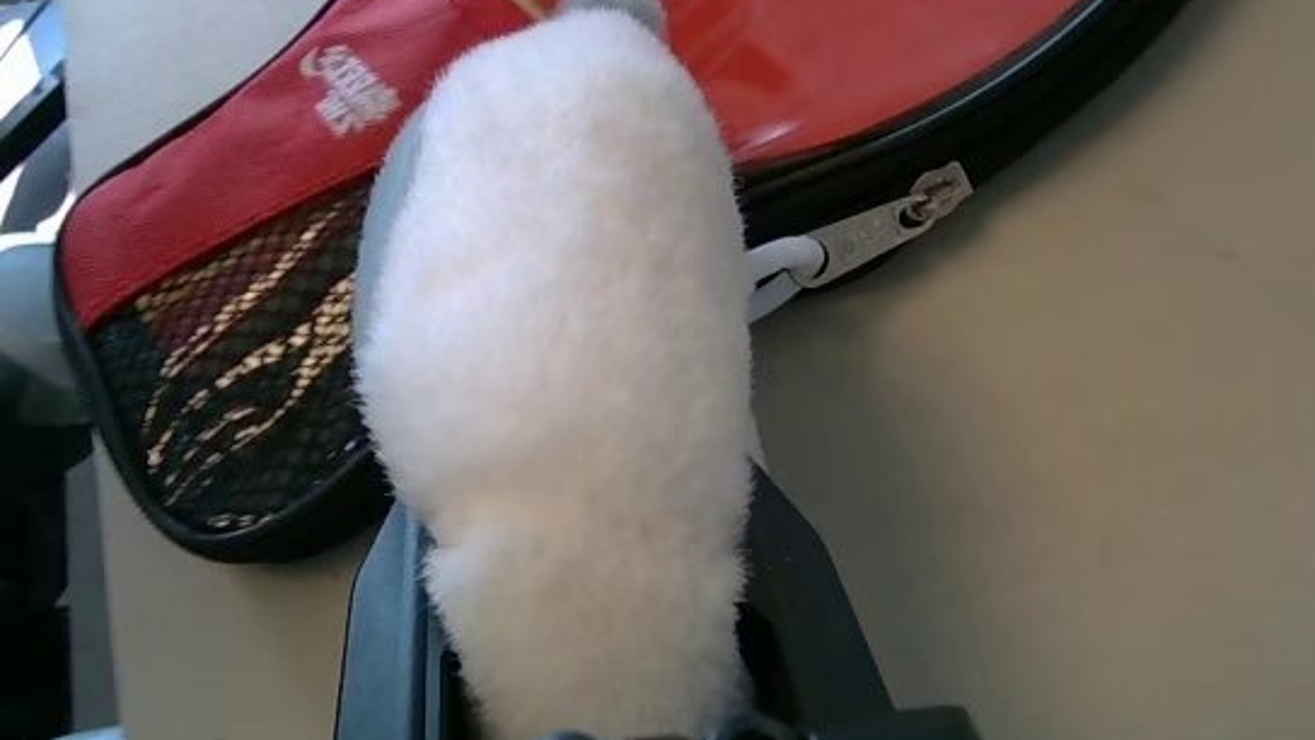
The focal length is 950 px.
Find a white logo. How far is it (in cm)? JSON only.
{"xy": [361, 97], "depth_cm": 19.6}
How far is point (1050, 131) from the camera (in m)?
0.17
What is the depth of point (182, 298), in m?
0.19
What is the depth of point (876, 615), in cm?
15.2
